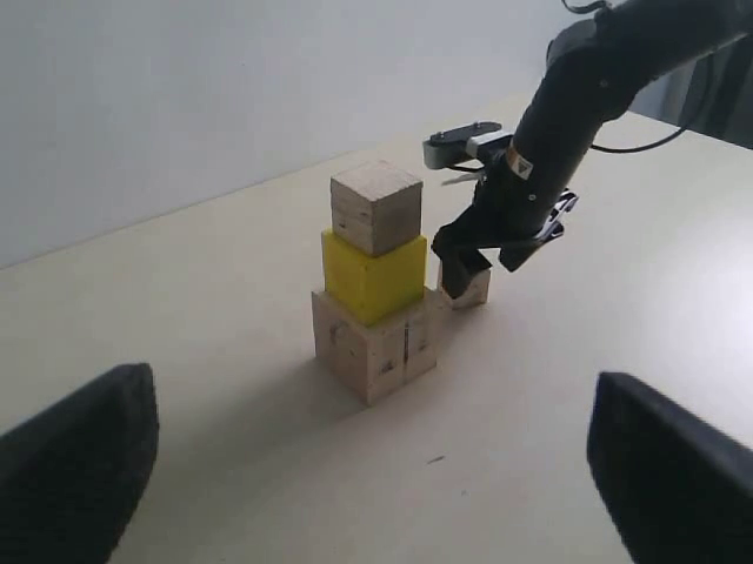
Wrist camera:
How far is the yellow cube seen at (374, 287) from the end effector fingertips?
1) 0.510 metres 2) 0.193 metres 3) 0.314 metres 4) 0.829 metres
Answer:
3) 0.314 metres
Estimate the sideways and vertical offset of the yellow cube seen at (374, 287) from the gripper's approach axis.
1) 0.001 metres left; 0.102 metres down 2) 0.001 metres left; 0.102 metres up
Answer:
1) 0.001 metres left; 0.102 metres down
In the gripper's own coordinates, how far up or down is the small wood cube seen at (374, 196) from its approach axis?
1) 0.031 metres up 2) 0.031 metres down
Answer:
2) 0.031 metres down
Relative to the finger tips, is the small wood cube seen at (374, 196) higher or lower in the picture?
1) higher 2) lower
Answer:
1) higher
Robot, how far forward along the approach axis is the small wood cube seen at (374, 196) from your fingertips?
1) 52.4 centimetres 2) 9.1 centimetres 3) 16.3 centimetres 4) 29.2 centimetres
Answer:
4) 29.2 centimetres
